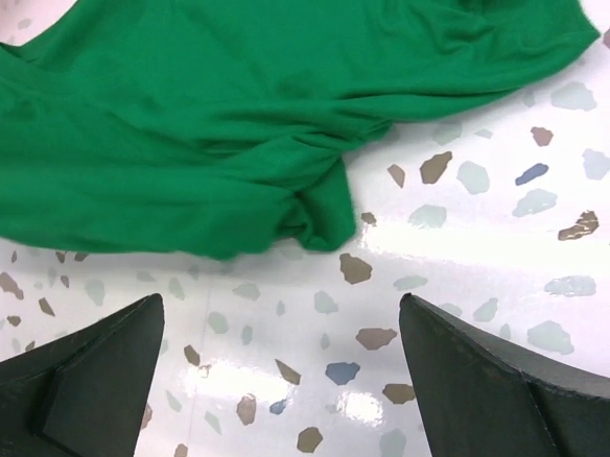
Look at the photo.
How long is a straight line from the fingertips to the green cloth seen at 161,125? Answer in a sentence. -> The Euclidean distance from the gripper fingertips to the green cloth seen at 161,125 is 138 mm.
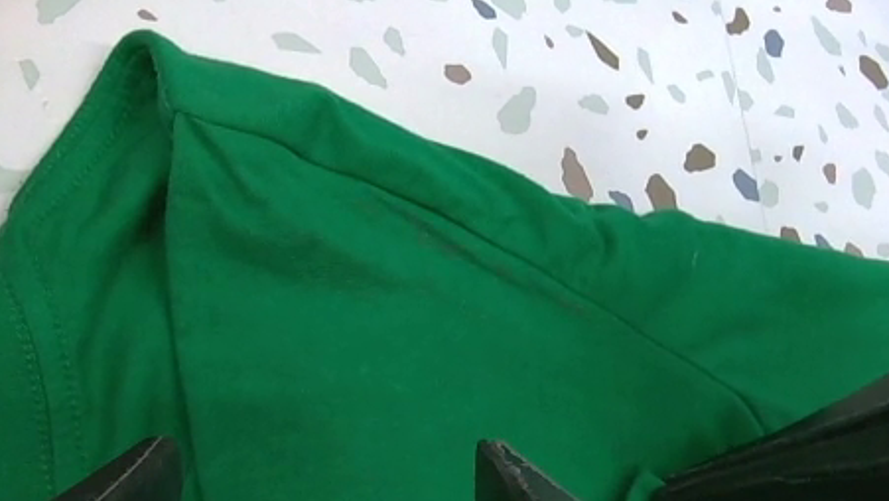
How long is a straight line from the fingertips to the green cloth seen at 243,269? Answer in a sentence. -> The Euclidean distance from the gripper fingertips to the green cloth seen at 243,269 is 65 mm.
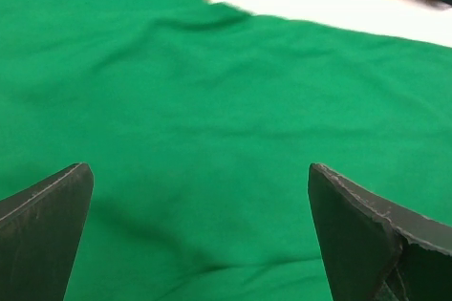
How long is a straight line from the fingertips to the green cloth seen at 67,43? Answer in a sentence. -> The Euclidean distance from the gripper fingertips to the green cloth seen at 67,43 is 146 mm.
